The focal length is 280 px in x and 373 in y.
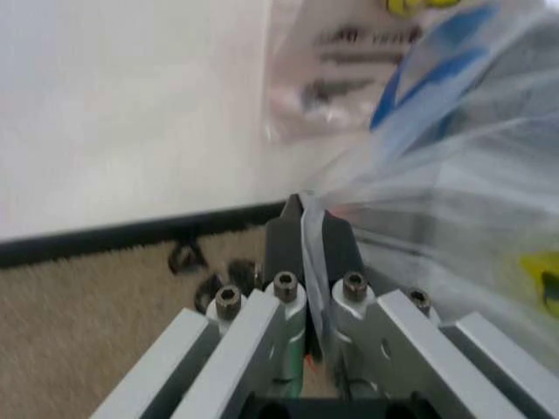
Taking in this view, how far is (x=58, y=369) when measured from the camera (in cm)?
39.1

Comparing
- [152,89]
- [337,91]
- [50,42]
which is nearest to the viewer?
[50,42]

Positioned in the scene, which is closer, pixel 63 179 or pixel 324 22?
pixel 324 22

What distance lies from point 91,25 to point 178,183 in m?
0.192

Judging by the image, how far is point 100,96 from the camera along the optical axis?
0.987 ft

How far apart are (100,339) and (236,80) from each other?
0.345 m

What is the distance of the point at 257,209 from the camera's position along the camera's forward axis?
51.6 centimetres

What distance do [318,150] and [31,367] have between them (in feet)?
1.543

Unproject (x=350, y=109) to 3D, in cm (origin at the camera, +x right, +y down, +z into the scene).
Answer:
(10.6, -11.3, 41.2)

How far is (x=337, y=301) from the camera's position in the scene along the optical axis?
0.302ft

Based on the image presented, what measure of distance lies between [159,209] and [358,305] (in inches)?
16.42

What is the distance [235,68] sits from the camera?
0.322 m

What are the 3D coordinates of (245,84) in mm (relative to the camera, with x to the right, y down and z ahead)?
(-38, -116, 340)

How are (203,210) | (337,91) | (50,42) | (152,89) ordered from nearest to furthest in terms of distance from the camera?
1. (50,42)
2. (152,89)
3. (337,91)
4. (203,210)

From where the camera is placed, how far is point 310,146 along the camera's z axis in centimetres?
44.5

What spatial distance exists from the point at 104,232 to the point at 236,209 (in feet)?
0.689

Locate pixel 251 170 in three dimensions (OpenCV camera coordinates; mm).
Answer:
(-42, -50, 446)

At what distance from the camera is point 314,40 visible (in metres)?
0.311

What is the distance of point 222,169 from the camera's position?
1.399 ft

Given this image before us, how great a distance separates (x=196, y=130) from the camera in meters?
0.366

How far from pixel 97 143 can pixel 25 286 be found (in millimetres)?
236

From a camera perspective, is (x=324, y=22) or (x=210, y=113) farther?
(x=210, y=113)

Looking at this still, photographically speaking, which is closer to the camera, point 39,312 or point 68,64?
point 68,64
